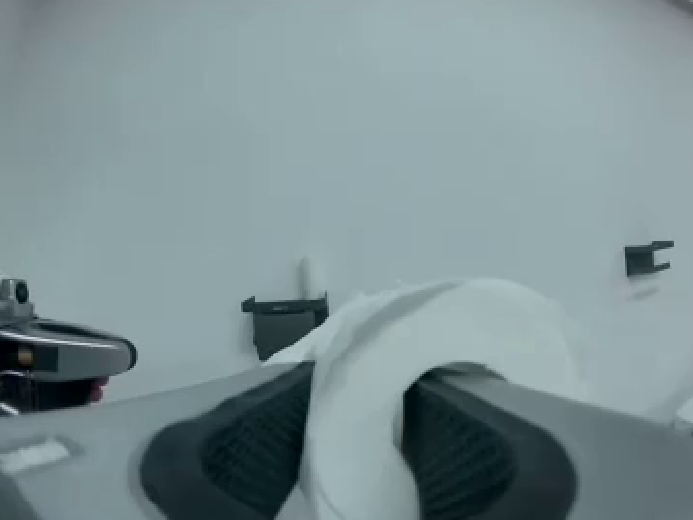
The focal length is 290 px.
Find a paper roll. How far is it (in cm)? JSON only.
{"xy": [359, 415], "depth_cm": 9.0}
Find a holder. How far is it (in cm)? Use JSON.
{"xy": [285, 322], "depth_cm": 61.0}
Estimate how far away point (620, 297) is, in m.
0.791
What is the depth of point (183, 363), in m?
0.656
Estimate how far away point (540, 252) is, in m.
0.785
